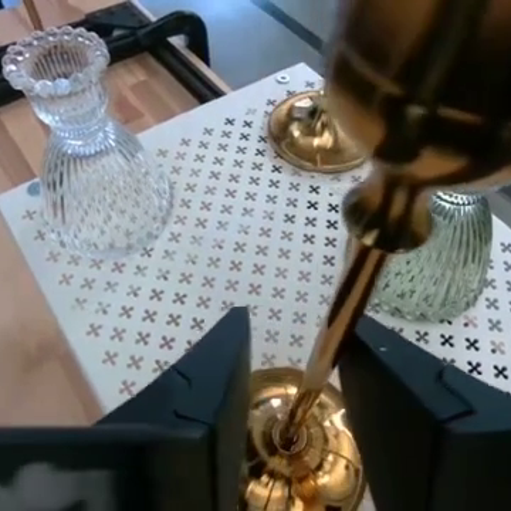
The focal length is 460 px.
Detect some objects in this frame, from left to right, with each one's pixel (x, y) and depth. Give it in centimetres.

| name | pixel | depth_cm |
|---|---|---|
| clear glass vase | [102, 193] | 21.6 |
| clear glass vase | [444, 277] | 19.9 |

